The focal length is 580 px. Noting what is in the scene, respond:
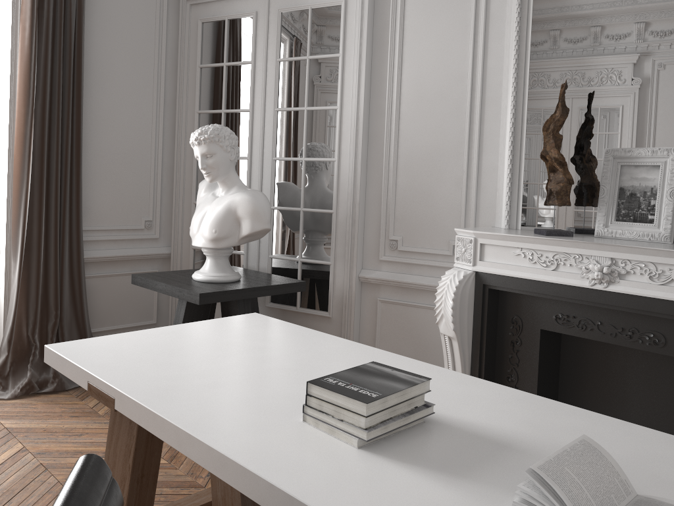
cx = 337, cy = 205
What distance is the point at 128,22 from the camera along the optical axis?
13.6ft

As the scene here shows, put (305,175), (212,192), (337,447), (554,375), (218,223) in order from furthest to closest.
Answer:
(305,175) → (212,192) → (218,223) → (554,375) → (337,447)

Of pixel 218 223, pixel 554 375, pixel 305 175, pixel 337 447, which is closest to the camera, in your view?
pixel 337 447

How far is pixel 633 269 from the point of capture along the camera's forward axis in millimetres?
2404

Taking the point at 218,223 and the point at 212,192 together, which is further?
the point at 212,192

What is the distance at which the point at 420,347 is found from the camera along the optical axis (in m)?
3.52

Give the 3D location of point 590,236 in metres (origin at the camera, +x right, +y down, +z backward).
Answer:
(1.25, 0.15, -2.88)

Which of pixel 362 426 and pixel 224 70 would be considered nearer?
pixel 362 426

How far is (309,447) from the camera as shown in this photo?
129 centimetres

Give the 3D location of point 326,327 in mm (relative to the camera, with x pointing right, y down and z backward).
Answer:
(-70, 790, -3771)

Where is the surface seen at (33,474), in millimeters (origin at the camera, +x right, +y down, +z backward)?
(-1348, 1189, -2581)

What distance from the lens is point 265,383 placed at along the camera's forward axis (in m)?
1.69

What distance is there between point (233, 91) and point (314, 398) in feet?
10.1

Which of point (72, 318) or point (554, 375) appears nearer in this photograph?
point (554, 375)

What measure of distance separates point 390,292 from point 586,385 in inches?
47.8

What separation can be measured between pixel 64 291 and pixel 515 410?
3154 mm

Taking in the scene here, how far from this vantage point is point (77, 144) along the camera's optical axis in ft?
12.5

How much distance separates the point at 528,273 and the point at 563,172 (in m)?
0.52

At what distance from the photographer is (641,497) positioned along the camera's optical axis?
1097 millimetres

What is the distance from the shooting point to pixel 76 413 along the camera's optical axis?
326 cm

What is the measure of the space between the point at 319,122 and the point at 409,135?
24.3 inches

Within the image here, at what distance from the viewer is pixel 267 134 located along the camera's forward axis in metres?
3.98

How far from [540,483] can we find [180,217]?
12.1 feet
